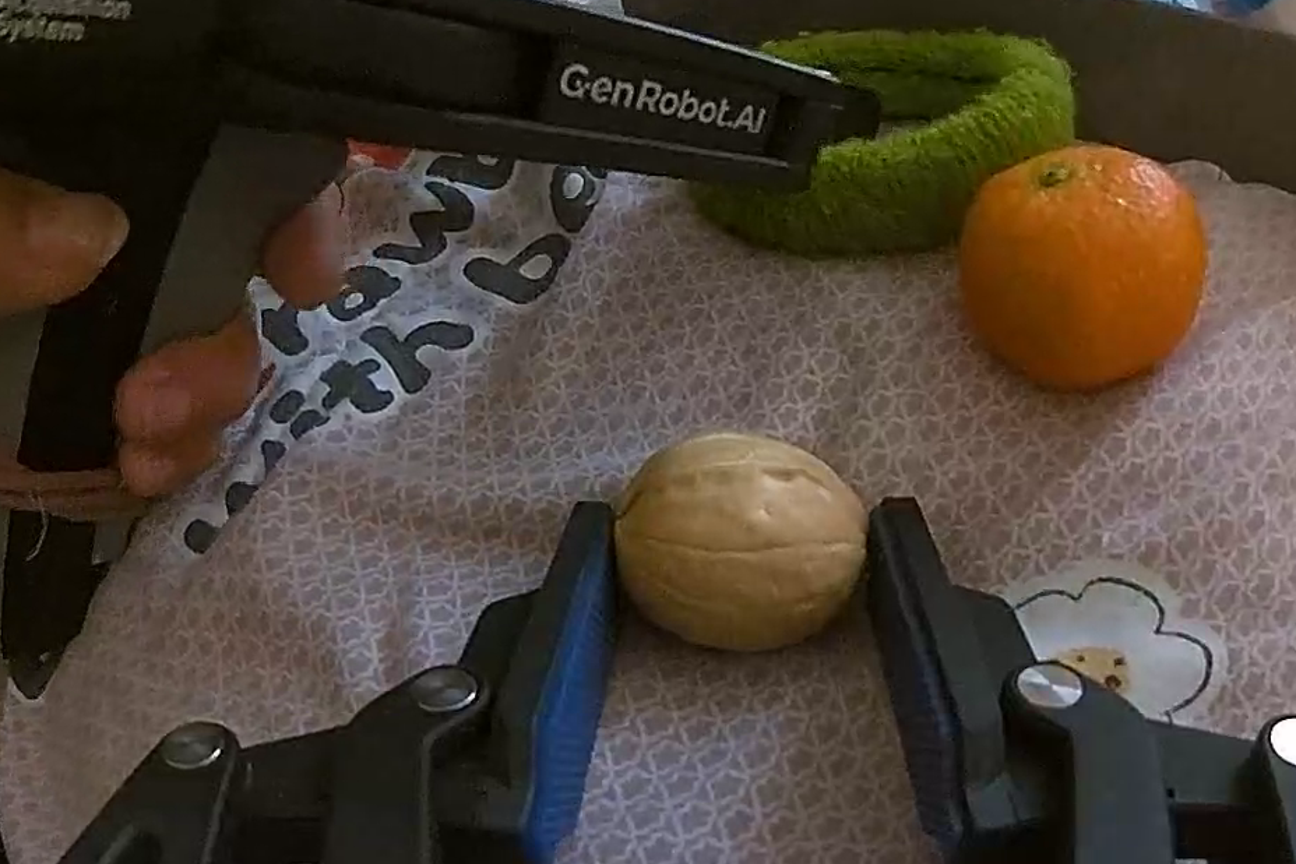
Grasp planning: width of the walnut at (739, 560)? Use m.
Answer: 0.032 meters
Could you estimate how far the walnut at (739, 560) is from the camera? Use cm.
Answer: 10.1 centimeters
